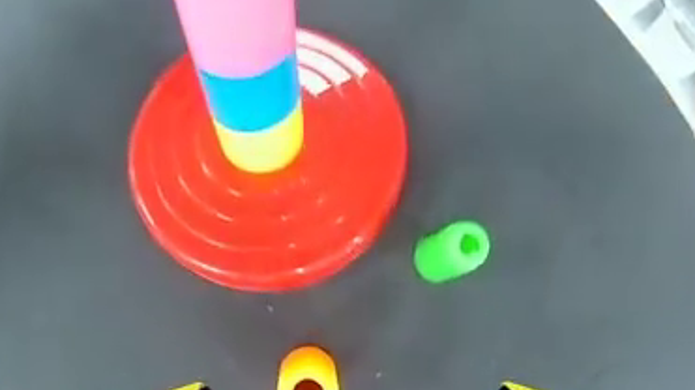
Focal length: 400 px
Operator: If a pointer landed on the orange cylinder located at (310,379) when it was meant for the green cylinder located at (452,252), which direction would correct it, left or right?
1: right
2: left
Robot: 1
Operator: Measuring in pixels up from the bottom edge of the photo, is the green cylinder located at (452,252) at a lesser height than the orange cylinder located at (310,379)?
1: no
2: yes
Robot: 1
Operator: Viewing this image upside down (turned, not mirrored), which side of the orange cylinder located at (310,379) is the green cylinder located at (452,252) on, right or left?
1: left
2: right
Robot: 1
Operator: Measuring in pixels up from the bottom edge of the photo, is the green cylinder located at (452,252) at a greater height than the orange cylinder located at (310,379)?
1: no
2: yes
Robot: 2
